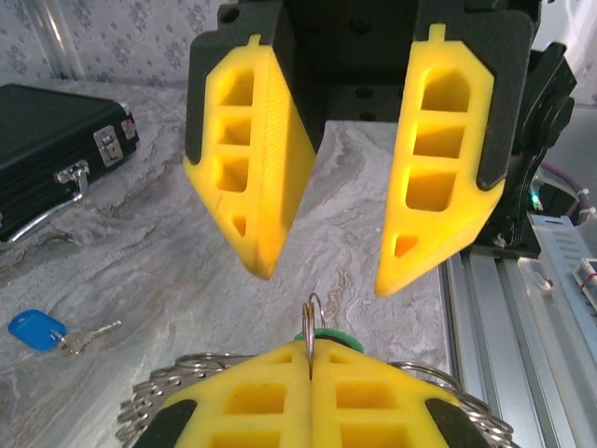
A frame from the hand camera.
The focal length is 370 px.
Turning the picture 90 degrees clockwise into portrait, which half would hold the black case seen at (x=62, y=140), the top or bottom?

Top.

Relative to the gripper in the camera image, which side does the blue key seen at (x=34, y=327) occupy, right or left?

Left.

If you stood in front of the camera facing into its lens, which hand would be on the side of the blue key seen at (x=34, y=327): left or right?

Right.

